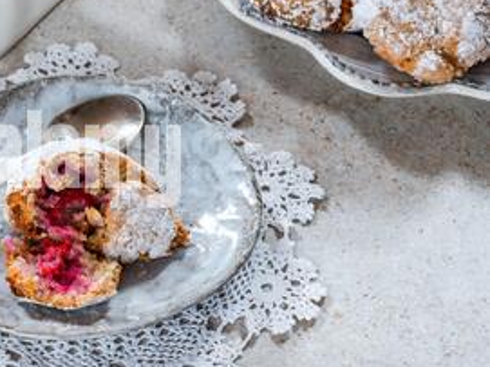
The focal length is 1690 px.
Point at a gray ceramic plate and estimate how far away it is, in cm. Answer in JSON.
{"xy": [141, 284], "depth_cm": 65.8}
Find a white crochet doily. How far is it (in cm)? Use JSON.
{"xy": [96, 362], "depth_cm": 66.0}
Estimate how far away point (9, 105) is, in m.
0.717
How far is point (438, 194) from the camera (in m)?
0.733
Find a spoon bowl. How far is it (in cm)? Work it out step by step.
Position in the image: (103, 120)
Endpoints: (49, 123), (145, 116)
Span in pixels = √((145 − 49)² + (123 − 116)²) = 96 px
Actual span ≈ 4.1 cm
Depth = focal length × actual span ÷ span in pixels = 1690 × 4.1 ÷ 96 = 72.2 cm
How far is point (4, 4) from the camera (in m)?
0.788
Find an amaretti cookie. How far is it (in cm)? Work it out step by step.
Position in the image: (84, 225)
Endpoints: (8, 273), (152, 181)
Span in pixels = √((152 − 8)² + (273 − 181)²) = 171 px
Actual span ≈ 6.7 cm
Depth = focal length × actual span ÷ span in pixels = 1690 × 6.7 ÷ 171 = 66.2 cm
